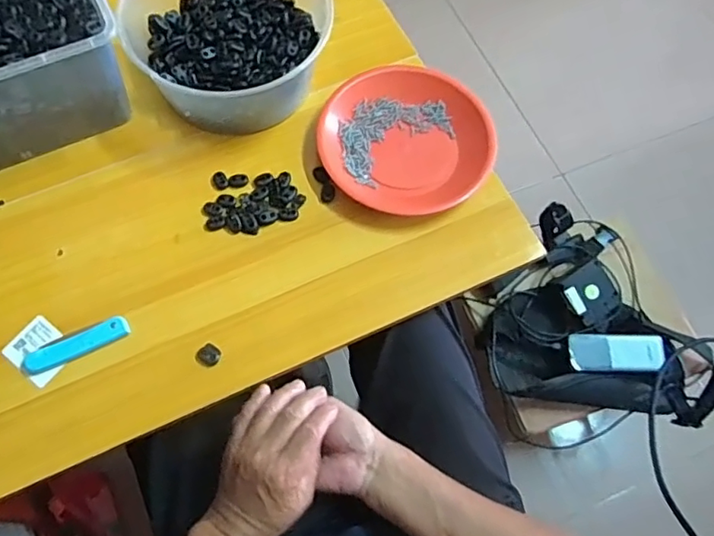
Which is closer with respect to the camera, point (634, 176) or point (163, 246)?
point (163, 246)

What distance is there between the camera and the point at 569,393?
0.82 metres

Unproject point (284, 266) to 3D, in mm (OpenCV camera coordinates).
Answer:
(-80, -2, 613)

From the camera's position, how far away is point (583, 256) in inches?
35.87

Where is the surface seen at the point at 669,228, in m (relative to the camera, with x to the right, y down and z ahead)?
(0.862, -0.111, 1.590)

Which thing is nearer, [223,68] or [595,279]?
[223,68]

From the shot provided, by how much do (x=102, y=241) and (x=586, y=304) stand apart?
2.204 ft

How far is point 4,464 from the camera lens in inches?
19.58

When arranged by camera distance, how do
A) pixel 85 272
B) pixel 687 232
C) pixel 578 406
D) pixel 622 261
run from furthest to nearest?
pixel 687 232
pixel 622 261
pixel 578 406
pixel 85 272

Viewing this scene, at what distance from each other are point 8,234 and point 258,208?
0.27 meters

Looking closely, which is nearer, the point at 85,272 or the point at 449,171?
the point at 85,272

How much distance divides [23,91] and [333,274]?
369 millimetres

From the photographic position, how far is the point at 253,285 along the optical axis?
0.61m

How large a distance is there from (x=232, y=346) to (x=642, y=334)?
613mm

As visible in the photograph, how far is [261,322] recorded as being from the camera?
2.017ft

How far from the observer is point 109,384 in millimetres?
558

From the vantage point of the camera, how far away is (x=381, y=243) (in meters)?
0.63

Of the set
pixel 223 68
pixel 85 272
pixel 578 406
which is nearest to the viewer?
pixel 85 272

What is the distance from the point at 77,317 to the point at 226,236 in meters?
0.17

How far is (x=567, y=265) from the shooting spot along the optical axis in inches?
36.03

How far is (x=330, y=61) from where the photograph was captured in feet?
2.48

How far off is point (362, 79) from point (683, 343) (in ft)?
2.03

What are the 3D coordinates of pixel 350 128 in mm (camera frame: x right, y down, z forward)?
(-9, -163, 652)
